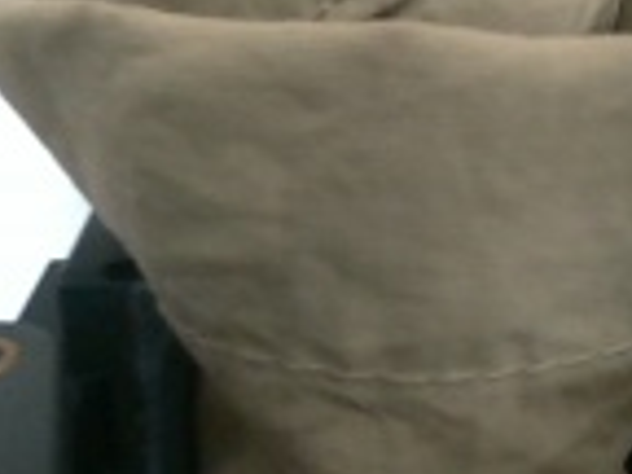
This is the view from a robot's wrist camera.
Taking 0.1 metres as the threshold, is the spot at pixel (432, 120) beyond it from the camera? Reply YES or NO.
NO.
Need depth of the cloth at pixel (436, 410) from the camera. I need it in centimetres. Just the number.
7.7
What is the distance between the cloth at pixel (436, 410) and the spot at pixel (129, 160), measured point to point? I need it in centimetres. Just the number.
3.2
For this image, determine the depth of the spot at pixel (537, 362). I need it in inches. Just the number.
3.0
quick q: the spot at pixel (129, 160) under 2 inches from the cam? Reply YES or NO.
NO.
